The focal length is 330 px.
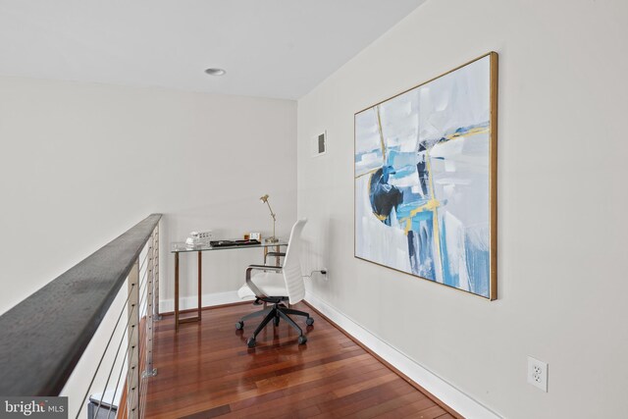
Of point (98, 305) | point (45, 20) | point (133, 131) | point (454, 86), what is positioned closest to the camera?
point (98, 305)

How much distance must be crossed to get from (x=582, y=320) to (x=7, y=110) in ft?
14.9

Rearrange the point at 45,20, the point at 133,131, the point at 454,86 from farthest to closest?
1. the point at 133,131
2. the point at 45,20
3. the point at 454,86

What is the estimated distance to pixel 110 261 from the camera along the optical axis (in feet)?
2.87

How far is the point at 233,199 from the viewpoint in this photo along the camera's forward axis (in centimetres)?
387

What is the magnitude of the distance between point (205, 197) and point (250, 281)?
1371 millimetres

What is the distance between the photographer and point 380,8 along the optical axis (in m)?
2.10

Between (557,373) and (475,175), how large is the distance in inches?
37.2

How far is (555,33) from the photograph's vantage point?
1362 millimetres

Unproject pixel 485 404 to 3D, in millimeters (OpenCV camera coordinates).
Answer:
(886, 1011, 1689)

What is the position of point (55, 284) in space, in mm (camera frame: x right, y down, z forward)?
(-495, 143, 625)

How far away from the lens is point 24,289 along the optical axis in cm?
312

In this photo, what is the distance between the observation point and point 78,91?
129 inches

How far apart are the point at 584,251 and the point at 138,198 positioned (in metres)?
3.68

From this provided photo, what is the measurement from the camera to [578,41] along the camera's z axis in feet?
4.24

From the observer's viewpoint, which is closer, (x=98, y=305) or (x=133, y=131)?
(x=98, y=305)

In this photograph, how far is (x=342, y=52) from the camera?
2.73m

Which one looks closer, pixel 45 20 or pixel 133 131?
pixel 45 20

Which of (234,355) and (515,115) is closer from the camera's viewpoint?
(515,115)

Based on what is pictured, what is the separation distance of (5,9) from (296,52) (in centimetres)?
193

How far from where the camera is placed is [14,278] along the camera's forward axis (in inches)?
122

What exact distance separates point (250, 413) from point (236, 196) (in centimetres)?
247

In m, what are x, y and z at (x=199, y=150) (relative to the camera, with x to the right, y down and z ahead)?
(-1.30, -0.67, 3.71)
